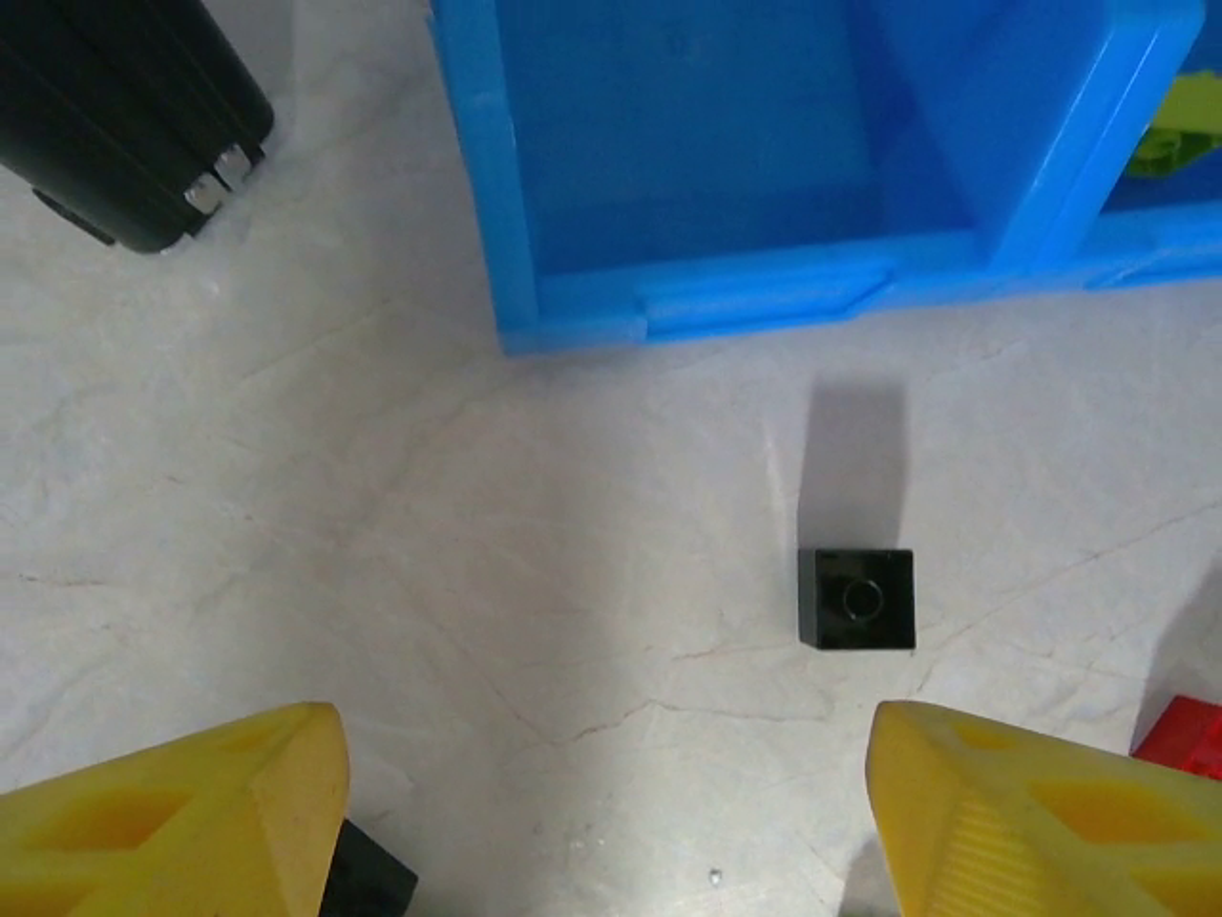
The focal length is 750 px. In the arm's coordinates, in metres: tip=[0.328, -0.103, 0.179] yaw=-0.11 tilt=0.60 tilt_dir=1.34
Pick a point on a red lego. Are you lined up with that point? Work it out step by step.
Red lego: pixel (1186, 736)
Going straight down, the gripper lands at: (565, 635)
Error right in the picture ~ 0.206 m
Error up in the picture ~ -0.035 m
Picture right, in the arm's axes = (cos(yaw), sin(yaw)) = (cos(-0.11), sin(-0.11)) = (0.994, -0.110)
Picture up, in the arm's axes = (-sin(yaw), cos(yaw)) = (0.110, 0.994)
Move = error right * picture right + error up * picture up = 0.206 * (0.994, -0.110) + (-0.035) * (0.110, 0.994) = (0.201, -0.057) m
New position = tip + move = (0.328, -0.103) + (0.201, -0.057) = (0.529, -0.160) m
Distance to move = sqrt(0.201**2 + (-0.057)**2) = 0.209 m
Lined up (within 0.02 m)? 0.209 >= 0.02, so no
